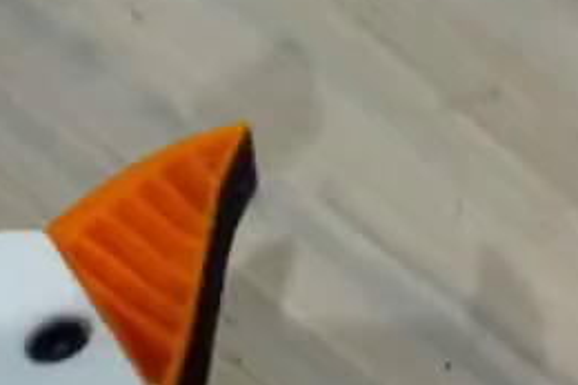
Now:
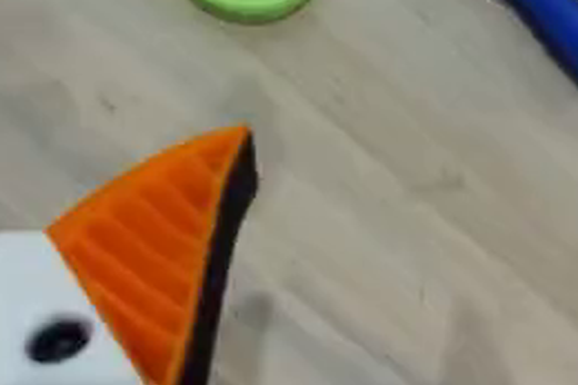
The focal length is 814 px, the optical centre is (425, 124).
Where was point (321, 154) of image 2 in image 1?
[355, 64]
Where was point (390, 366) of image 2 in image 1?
[427, 278]
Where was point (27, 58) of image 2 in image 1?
out of view
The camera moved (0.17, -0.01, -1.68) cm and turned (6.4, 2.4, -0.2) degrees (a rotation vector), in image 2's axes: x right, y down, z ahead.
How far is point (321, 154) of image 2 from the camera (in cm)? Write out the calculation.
Same point in image 1: (355, 64)
Lens distortion: small
Corrected for the turn = (355, 64) rotated by (-6.4, -2.4, 0.2) degrees = (321, 155)
Disparity in y = 155 - 154 = 1 px, too small to triangulate
Depth: about 47.1 cm
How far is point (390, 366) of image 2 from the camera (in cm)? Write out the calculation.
Same point in image 1: (427, 278)
Lens distortion: small
Corrected for the turn = (427, 278) rotated by (-6.4, -2.4, 0.2) degrees = (392, 375)
Disparity in y = 375 - 366 = 9 px, too small to triangulate
Depth: about 45.1 cm
